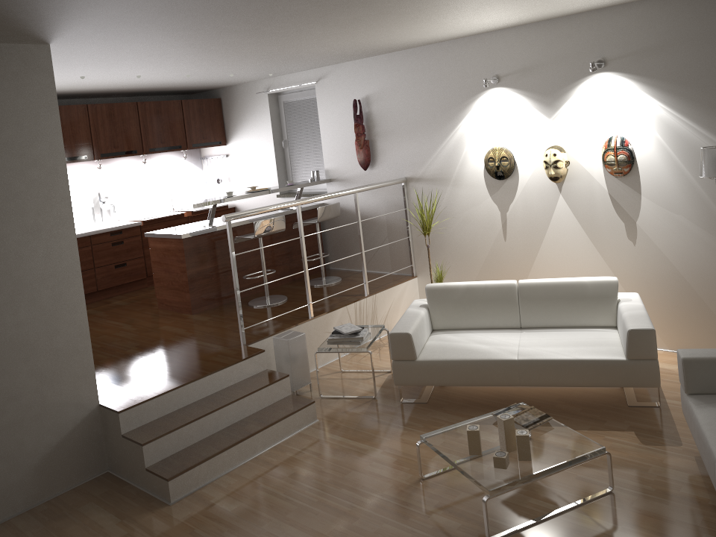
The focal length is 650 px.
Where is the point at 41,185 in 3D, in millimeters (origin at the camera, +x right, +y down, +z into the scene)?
(-1973, -516, 4041)

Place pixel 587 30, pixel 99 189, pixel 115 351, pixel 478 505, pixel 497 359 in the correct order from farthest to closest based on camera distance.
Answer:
pixel 99 189
pixel 115 351
pixel 587 30
pixel 497 359
pixel 478 505

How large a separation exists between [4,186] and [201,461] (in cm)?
204

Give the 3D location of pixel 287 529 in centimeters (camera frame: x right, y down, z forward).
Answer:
(-37, 135, 368)

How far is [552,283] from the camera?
5.06 meters

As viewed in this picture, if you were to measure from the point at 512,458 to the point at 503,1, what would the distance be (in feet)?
9.31

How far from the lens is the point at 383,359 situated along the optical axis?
5.97 m

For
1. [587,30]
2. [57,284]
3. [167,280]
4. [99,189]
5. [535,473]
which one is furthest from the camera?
[99,189]

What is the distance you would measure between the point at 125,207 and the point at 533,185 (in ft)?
17.0

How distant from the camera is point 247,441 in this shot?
446cm

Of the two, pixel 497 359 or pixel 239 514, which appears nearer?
pixel 239 514

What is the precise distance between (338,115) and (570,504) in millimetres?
4808

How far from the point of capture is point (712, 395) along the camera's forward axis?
3.71 metres

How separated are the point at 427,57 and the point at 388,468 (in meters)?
3.89

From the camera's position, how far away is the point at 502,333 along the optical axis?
200 inches

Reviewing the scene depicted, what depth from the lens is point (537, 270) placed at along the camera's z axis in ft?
19.7

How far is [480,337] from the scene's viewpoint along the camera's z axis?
16.5ft

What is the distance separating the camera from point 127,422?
4354 millimetres

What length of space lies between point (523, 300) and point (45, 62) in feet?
12.3

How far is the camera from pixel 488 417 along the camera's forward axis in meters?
4.09

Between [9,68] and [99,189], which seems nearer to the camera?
[9,68]

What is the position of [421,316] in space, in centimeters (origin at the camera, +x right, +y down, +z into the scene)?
(49, 36, 514)

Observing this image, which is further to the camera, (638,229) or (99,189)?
(99,189)
